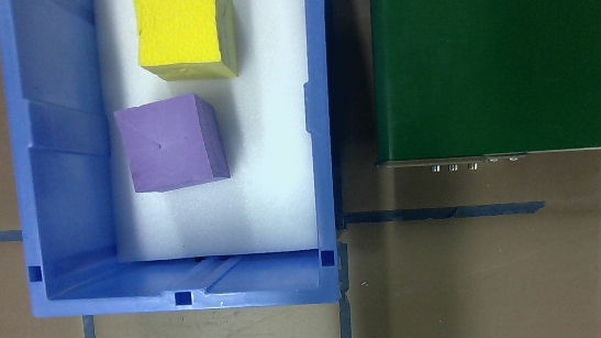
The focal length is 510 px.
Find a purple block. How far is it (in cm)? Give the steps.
Position in the image: (169, 144)
Edge pixels: (127, 155), (219, 133)
Size in the image = sqrt((219 - 127)**2 + (155 - 133)**2) = 95 px
Real size ~ 7.1 cm
Depth = focal length * real size / size in the image = 510 * 7.1 / 95 = 38.1 cm
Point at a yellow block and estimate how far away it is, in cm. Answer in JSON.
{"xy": [182, 31], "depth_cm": 35.3}
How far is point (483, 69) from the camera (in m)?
0.371
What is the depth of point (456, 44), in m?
0.369
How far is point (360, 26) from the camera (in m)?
0.441
